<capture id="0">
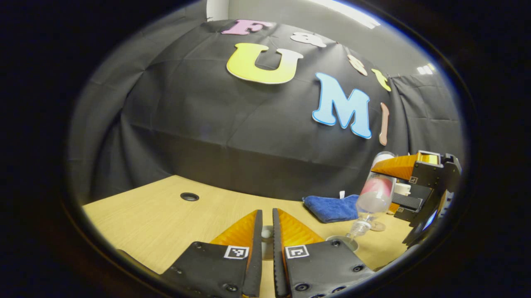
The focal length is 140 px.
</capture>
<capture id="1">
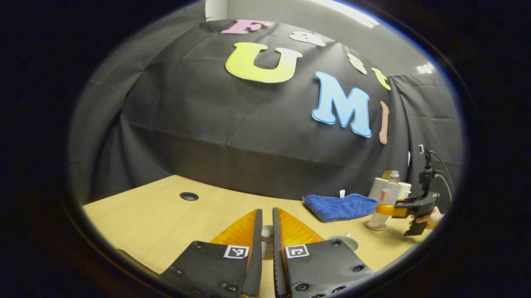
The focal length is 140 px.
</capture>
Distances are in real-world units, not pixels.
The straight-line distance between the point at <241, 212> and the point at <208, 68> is 66.4 cm.
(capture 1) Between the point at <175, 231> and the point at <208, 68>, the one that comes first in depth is the point at <175, 231>.
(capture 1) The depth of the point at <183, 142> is 46.1 cm.
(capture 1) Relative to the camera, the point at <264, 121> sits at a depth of 50.0 cm.
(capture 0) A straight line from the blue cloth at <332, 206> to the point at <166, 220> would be 51.5 cm long.
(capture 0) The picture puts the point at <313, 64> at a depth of 53.3 cm.
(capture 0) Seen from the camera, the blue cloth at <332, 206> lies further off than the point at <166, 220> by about 22.0 cm.
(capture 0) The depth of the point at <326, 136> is 53.4 cm.
